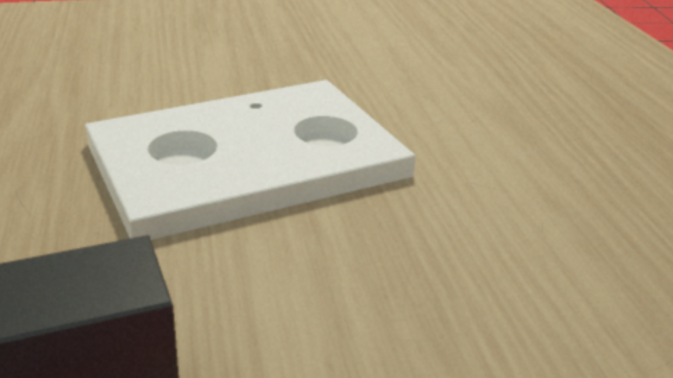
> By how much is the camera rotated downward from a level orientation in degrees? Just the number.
33
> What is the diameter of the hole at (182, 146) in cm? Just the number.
2.5
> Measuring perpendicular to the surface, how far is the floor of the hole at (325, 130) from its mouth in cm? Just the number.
0.8
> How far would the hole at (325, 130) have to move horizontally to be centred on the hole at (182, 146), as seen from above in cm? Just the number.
5.4
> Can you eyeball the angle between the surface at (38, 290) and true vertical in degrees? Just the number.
90
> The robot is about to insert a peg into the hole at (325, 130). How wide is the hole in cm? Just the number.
2.4
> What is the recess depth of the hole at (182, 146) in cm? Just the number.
0.8
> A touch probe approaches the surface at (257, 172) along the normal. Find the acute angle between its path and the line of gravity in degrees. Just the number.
0
